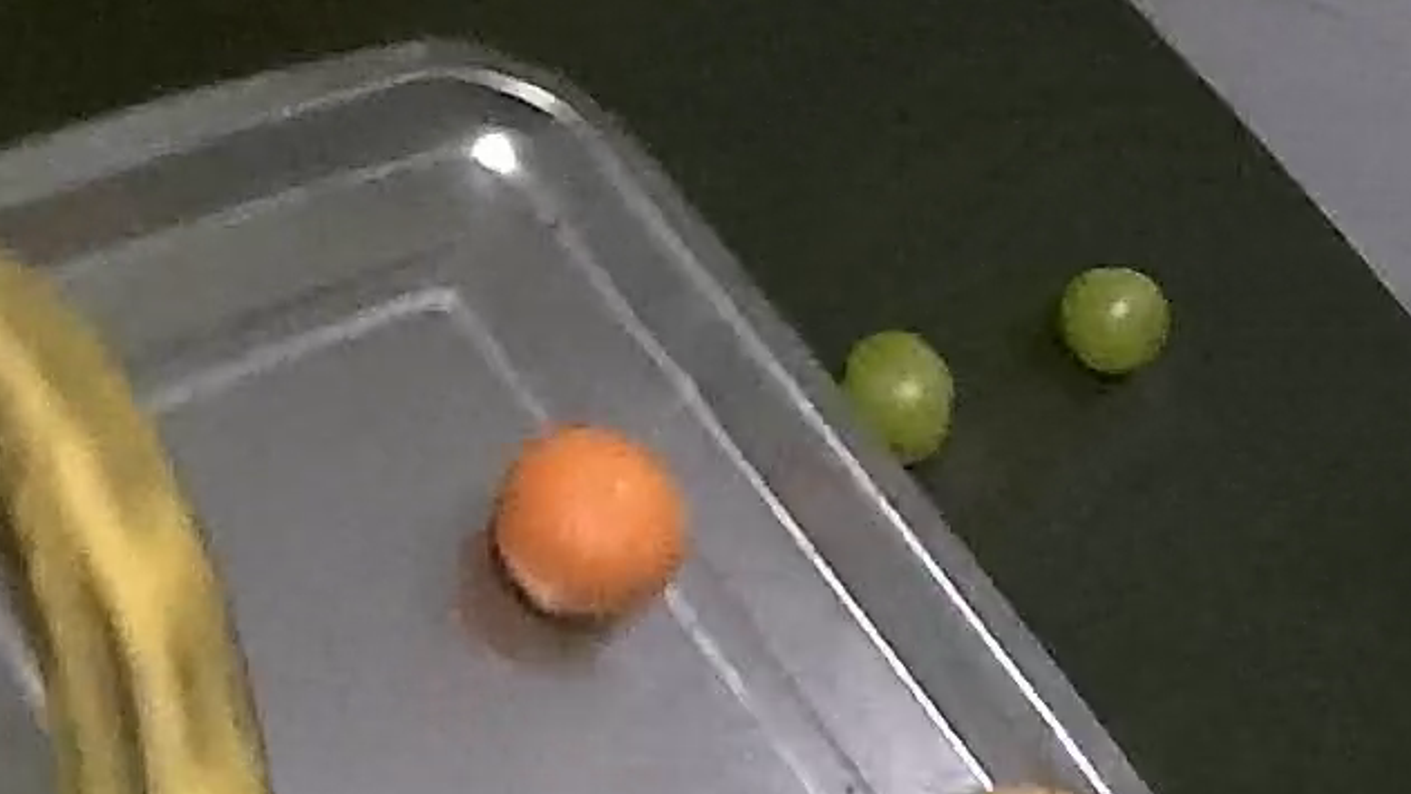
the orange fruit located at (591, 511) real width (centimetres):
3
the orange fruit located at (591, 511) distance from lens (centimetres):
28
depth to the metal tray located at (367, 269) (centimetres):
32
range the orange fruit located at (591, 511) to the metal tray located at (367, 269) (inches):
3
